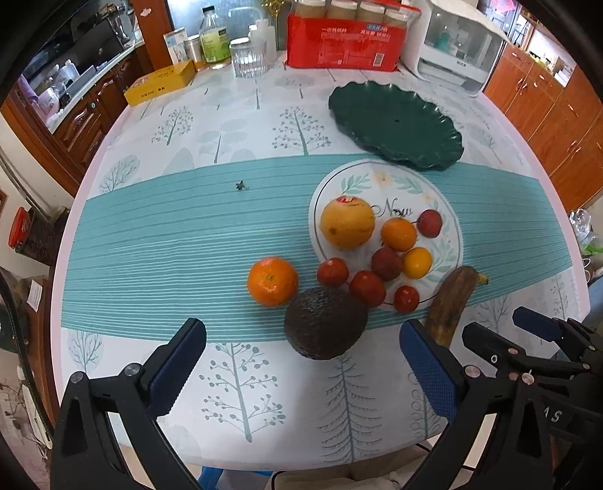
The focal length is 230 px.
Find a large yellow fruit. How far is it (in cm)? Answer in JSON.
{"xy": [348, 218], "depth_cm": 20.3}
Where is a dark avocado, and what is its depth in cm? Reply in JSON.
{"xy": [325, 320], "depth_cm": 16.2}
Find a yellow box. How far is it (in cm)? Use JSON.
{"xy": [174, 77], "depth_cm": 37.0}
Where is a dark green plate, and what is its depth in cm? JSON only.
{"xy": [388, 121], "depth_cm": 32.4}
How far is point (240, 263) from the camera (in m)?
0.24
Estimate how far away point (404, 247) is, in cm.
22.0
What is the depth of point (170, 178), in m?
0.29
